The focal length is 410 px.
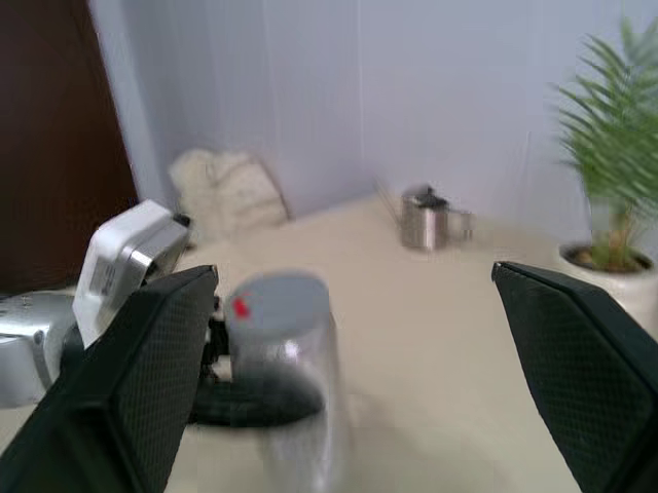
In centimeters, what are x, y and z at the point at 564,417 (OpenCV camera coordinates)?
(4.4, 3.2, 7.3)

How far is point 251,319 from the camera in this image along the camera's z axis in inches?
7.72

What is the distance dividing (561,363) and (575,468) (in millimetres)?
18

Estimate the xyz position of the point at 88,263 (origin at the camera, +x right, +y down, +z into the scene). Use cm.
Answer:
(-10.1, 0.9, 17.3)

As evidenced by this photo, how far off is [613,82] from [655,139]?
0.208ft

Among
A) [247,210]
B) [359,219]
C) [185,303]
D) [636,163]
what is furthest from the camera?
[247,210]

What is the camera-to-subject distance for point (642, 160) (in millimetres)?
345

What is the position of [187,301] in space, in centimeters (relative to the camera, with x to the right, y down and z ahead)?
(-2.8, 1.2, 8.2)

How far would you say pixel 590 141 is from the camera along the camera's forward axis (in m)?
0.380

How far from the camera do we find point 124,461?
59mm

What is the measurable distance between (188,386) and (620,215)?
1.438 ft

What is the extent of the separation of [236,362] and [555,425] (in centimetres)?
15.5

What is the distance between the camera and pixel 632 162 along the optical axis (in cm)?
35.1

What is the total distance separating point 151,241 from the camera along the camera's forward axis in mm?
178

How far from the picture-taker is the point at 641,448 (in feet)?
0.188

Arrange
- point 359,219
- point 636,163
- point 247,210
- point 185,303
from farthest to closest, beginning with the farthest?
1. point 247,210
2. point 359,219
3. point 636,163
4. point 185,303

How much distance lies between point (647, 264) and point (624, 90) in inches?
6.80

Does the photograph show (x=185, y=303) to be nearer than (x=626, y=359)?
No

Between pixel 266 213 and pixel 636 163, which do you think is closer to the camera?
pixel 636 163

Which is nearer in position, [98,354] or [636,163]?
[98,354]

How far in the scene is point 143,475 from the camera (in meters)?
0.062

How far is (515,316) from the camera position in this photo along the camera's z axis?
9.1cm

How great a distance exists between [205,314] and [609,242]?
440 millimetres
